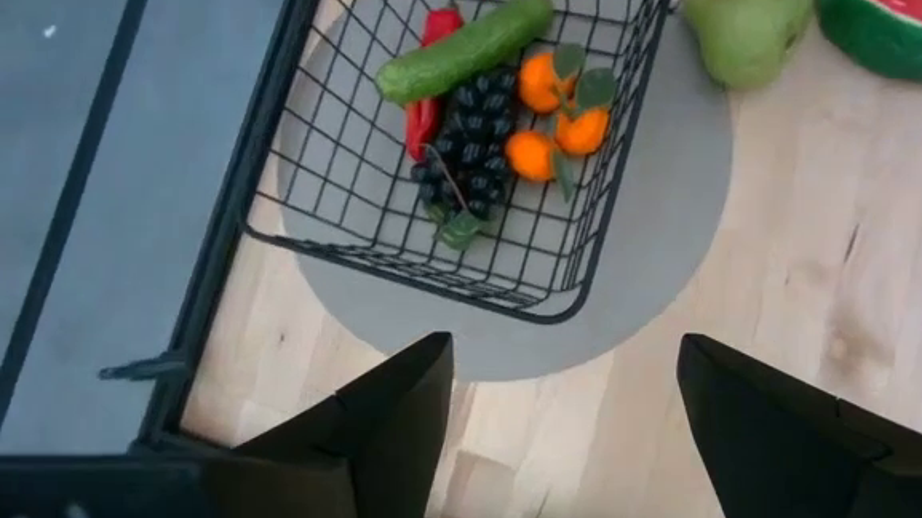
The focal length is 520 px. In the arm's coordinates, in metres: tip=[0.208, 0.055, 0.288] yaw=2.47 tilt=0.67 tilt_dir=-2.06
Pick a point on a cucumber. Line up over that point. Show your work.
Cucumber: at (465, 42)
Where the gripper would land: (586, 419)
Gap right in the picture ≈ -0.076 m
Gap up in the picture ≈ 0.266 m
Picture right, in the arm's axes = (cos(yaw), sin(yaw)) = (cos(2.47), sin(2.47)) = (-0.783, 0.622)
Picture up, in the arm's axes = (-sin(yaw), cos(yaw)) = (-0.622, -0.783)
Move = gap right · picture right + gap up · picture up = -0.076 · (-0.783, 0.622) + 0.266 · (-0.622, -0.783) = (-0.106, -0.256) m
Goal = tip + move = (0.208, 0.055) + (-0.106, -0.256) = (0.102, -0.201) m
Distance to move = √((-0.106)² + (-0.256)²) = 0.277 m
Already lined up (within 0.02 m)? 0.277 ≥ 0.02, so no
